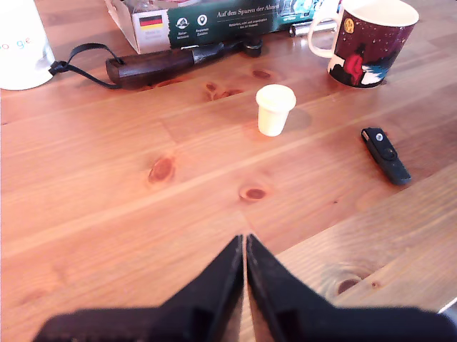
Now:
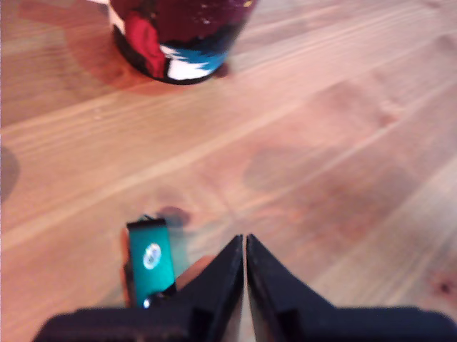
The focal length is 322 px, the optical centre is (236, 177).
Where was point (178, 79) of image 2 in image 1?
[365, 84]
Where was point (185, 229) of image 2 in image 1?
[386, 137]
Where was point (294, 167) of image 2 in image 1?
[435, 117]
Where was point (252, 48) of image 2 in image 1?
[396, 72]
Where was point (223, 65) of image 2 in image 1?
[384, 78]
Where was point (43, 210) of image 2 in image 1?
[324, 129]
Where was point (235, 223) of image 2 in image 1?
[410, 136]
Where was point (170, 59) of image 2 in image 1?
[365, 72]
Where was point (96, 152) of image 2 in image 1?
[337, 111]
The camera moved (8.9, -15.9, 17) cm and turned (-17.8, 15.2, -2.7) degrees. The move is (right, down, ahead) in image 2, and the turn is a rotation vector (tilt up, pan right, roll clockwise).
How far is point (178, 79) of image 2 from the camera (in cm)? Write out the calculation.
Same point in image 1: (365, 84)
Lens distortion: small
With the camera's turn undone = (365, 84) rotated by (17.8, -15.2, 2.7) degrees = (291, -22)
Disparity in x = 291 - 178 = 113 px
Pixels from centre = 291 - 236 = 55 px
Depth = (focal length * move right - pixels from centre * move ahead) / disparity = (322 * 8.9 - 55 * 17) / 113 = (2865.8 - 935) / 113 = 1930.8 / 113 = 17.1 cm
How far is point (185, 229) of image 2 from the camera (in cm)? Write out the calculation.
Same point in image 1: (386, 137)
Lens distortion: small
With the camera's turn undone = (386, 137) rotated by (17.8, -15.2, 2.7) degrees = (303, 41)
Disparity in y = 41 - 229 = -188 px
Pixels from centre = 41 - 177 = -136 px
Depth = (focal length * move down - pixels from centre * move ahead) / disparity = (322 * (-15.9) - (-136) * 17) / (-188) = (-5119.8 - (-2312)) / (-188) = -2807.8 / (-188) = 14.9 cm
